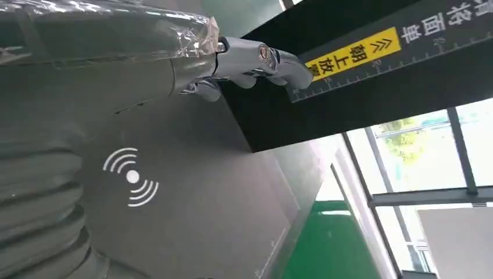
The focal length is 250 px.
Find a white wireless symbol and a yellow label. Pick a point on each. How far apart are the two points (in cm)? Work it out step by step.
White wireless symbol: at (120, 156), depth ≈ 21.4 cm
Yellow label: at (381, 45), depth ≈ 22.2 cm
Gap in the image plane ≈ 25.0 cm
Depth gap = 22.2 - 21.4 = 0.8 cm
Total distance = √(gap in the image plane² + depth gap²) = √(25.0² + 0.8²) = 25.0 cm
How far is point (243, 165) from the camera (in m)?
0.338
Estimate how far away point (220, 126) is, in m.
0.320
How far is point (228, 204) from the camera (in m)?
0.299
